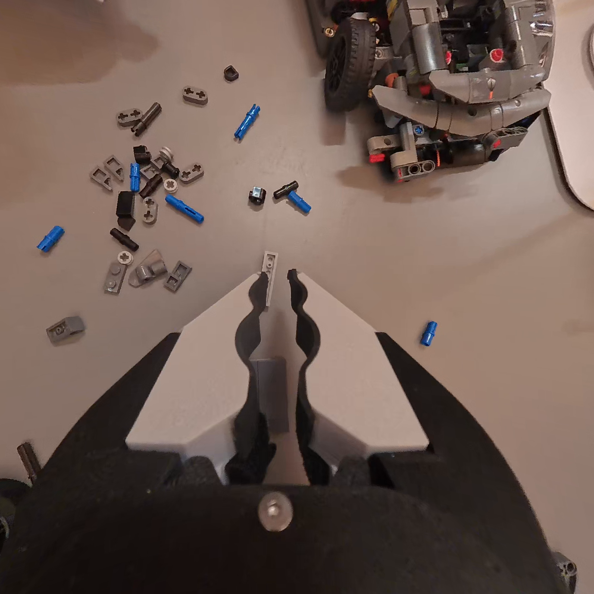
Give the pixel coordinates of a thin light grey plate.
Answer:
[269,275]

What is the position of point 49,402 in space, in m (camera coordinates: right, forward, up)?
(-0.130, 0.148, -0.055)

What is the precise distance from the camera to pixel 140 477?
5.5 centimetres

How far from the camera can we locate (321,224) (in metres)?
0.190

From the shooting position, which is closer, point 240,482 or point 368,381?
point 368,381

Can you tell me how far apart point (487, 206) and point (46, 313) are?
0.915ft

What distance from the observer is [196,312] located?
16.9 centimetres

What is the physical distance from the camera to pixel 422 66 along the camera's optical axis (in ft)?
0.508

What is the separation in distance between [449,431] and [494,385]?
157 mm

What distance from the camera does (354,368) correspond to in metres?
0.083

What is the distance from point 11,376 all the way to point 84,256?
72mm

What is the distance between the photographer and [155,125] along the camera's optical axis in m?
0.180

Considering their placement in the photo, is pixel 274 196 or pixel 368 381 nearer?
pixel 368 381

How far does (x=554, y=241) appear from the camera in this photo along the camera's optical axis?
218mm

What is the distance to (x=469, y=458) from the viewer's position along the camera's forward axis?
63 millimetres

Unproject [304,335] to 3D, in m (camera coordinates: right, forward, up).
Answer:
(0.002, 0.107, -0.014)

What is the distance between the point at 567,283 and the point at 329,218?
0.168m

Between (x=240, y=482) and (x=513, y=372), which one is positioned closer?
(x=240, y=482)
